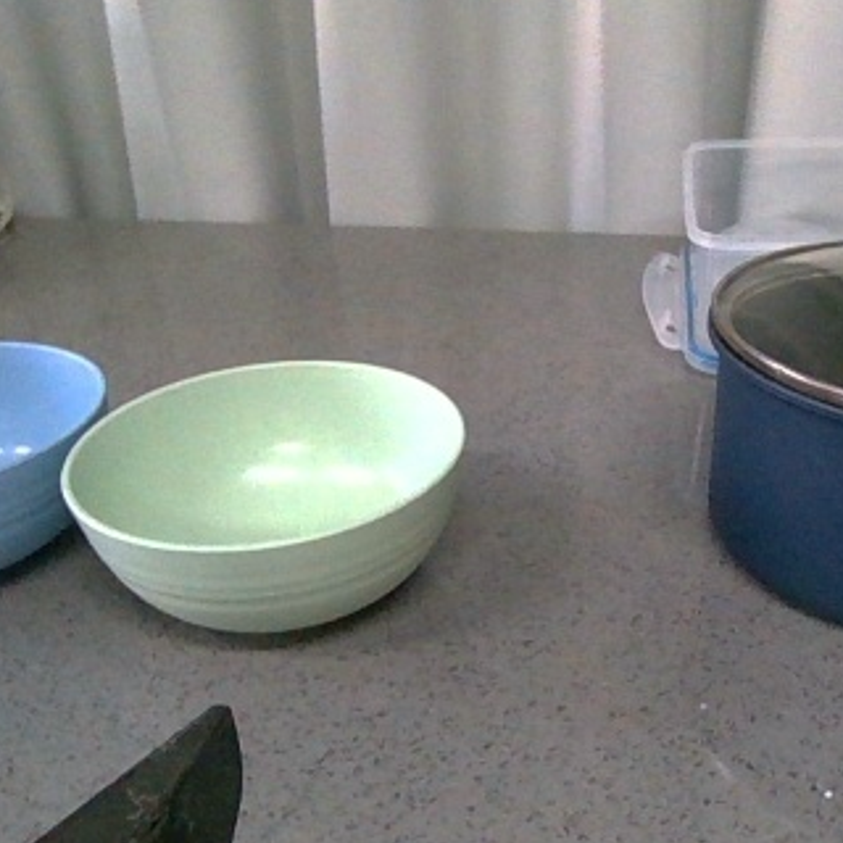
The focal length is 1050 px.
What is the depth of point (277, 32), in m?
0.75
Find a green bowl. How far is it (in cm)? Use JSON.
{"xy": [262, 499], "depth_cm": 42.2}
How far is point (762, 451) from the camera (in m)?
0.36
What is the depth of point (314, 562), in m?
0.33
